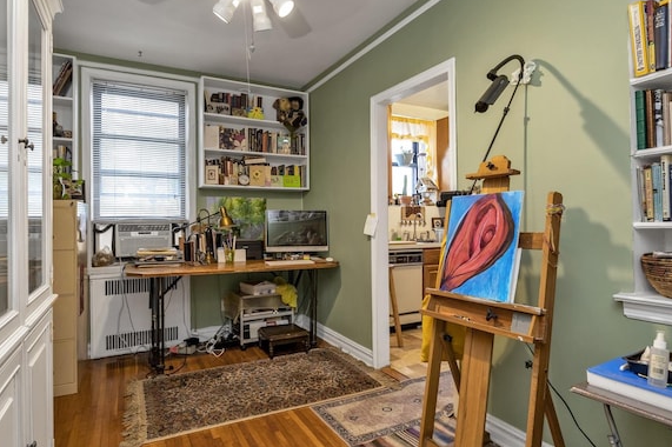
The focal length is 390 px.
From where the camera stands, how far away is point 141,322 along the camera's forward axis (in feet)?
11.7

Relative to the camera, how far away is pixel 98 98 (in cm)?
351

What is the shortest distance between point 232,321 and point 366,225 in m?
1.71

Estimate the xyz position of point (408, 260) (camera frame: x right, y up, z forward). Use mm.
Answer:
(786, -403, 4213)

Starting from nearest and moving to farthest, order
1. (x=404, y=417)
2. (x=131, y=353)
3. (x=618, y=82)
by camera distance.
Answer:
1. (x=618, y=82)
2. (x=404, y=417)
3. (x=131, y=353)

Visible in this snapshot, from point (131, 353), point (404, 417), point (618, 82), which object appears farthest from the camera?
point (131, 353)

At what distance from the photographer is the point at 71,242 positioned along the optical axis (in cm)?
263

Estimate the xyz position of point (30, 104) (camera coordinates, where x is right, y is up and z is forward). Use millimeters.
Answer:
(-1176, 458, 1463)

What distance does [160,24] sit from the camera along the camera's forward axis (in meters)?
2.91

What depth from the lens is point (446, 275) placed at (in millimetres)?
1864

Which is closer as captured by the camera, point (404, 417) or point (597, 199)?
point (597, 199)

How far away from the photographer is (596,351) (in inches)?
66.7

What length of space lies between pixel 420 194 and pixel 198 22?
3.20 metres

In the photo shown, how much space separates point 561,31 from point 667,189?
2.81 feet

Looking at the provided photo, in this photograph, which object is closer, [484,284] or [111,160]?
[484,284]

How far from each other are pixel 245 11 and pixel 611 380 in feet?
9.57

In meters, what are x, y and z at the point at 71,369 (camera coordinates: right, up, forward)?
(-1.84, -1.02, 2.64)

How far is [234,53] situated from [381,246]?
215 cm

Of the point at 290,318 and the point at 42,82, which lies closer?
the point at 42,82

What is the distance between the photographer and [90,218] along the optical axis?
3.43 metres

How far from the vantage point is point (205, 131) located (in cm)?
376

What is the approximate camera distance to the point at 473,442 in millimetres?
1640

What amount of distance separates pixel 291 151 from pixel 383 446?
3006 millimetres
